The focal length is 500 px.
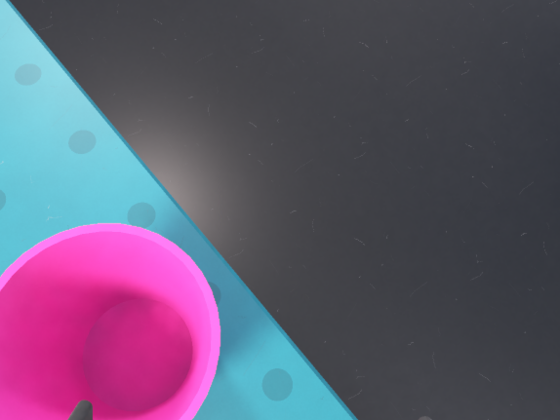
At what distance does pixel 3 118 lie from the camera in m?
0.272

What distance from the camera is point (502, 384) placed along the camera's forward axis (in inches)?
36.40

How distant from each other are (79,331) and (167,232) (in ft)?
0.207

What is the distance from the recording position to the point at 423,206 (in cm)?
102.7

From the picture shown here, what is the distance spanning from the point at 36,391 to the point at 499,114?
1126 mm

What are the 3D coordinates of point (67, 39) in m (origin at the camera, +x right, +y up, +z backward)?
(-0.465, 0.374, -1.088)

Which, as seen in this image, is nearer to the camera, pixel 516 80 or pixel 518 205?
pixel 518 205

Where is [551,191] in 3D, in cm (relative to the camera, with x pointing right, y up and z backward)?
(57.0, 3.9, -106.2)

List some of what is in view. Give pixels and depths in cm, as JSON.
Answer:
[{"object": "cup", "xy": [96, 336], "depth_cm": 23.5}]

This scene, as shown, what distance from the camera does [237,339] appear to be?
0.801 ft

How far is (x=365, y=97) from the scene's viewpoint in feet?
3.611

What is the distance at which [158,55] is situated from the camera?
1.094 m

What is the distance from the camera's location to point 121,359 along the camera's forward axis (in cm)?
23.3

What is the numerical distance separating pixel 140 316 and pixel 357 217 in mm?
799

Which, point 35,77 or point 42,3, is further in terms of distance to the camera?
point 42,3

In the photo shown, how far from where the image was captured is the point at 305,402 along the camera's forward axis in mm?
237

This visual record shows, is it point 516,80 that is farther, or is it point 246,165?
point 516,80

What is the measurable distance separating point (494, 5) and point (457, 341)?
0.811 meters
